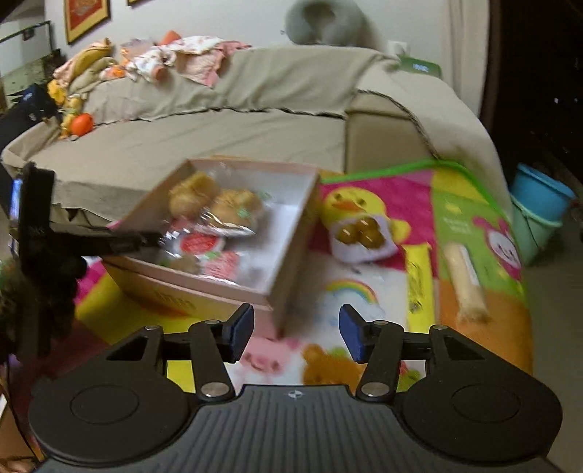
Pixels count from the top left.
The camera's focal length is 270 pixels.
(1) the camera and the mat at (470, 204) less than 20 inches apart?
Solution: yep
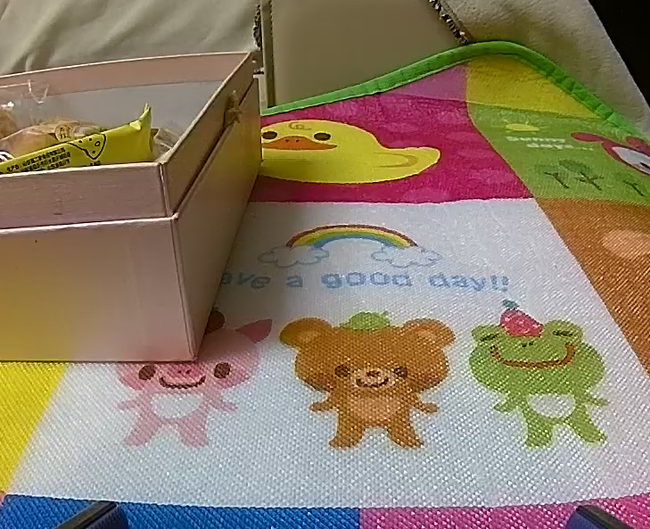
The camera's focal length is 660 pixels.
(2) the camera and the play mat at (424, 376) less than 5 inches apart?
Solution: nope
